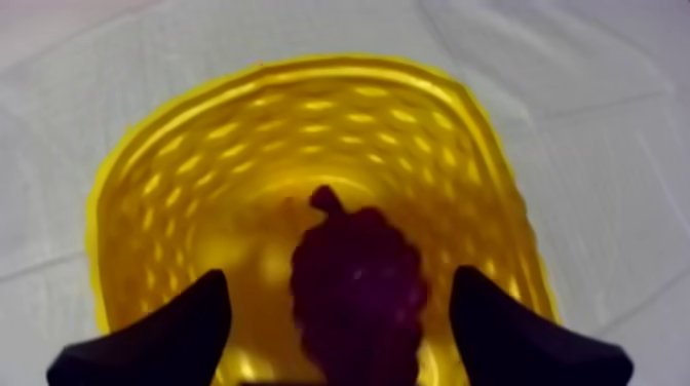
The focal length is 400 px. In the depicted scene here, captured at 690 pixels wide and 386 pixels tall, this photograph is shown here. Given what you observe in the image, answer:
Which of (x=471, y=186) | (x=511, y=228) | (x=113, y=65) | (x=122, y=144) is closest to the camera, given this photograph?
(x=122, y=144)

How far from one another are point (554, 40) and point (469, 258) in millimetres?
248

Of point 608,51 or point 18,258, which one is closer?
point 18,258

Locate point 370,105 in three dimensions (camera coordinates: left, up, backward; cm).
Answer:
(-0.7, 4.6, -20.1)

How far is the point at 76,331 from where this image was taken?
0.707 feet

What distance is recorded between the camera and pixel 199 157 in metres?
0.193

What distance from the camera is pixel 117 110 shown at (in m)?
0.260

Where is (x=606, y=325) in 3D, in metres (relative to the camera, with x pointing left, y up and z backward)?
(-0.193, -0.102, -0.253)

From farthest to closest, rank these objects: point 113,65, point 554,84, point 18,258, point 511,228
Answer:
point 554,84, point 113,65, point 18,258, point 511,228

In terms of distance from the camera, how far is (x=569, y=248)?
0.267 meters

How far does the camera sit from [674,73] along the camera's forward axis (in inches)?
13.38

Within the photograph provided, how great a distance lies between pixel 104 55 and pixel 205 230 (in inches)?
7.31

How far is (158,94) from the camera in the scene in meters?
0.267

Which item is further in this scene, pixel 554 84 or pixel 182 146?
pixel 554 84

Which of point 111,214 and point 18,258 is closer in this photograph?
point 111,214

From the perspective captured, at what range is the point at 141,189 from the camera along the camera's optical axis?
0.548 ft

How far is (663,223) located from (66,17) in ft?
1.864

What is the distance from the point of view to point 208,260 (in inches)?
9.23

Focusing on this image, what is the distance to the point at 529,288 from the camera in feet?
0.538

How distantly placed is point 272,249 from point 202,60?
0.156 m

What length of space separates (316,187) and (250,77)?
0.105 meters

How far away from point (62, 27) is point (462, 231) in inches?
14.47

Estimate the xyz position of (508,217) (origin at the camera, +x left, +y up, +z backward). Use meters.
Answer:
(-0.068, -0.010, -0.170)
